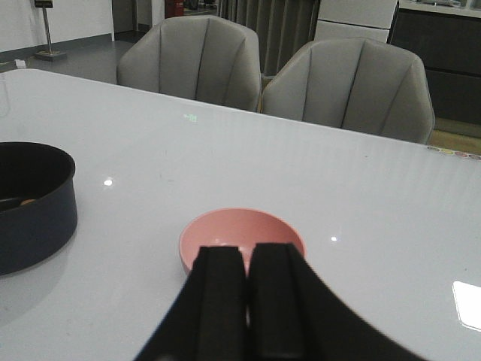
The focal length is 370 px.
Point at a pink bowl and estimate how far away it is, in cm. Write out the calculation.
Pixel: (241, 227)
Opposite edges: (179, 241), (299, 236)
Apparent size = sqrt((299 - 179)^2 + (241 - 236)^2) = 120 px
Actual size ≈ 13.3 cm
Depth = focal length * actual size / apparent size = 370 * 13.3 / 120 = 41.0 cm
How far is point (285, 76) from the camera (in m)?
1.11
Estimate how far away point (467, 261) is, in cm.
49.1
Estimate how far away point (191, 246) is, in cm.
40.1
